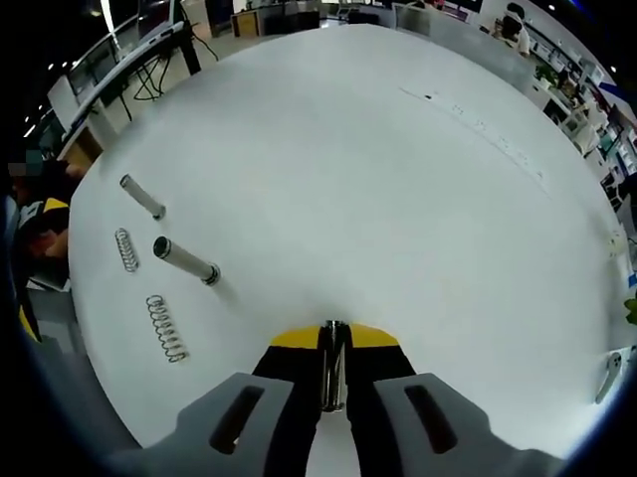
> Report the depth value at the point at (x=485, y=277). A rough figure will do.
13 cm
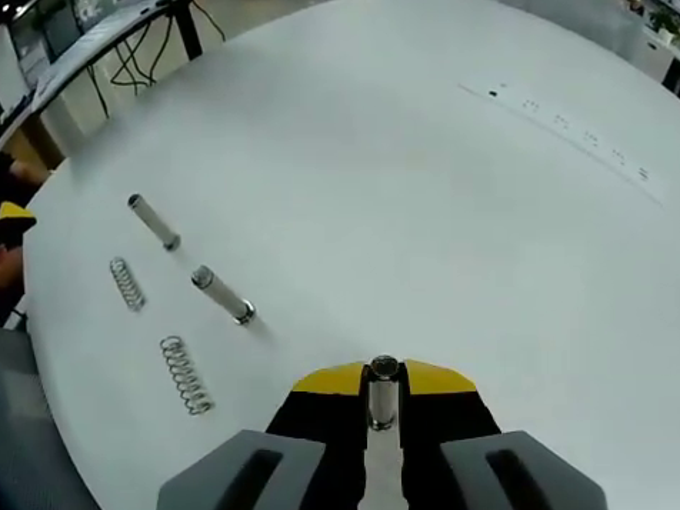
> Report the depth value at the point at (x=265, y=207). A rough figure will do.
24 cm
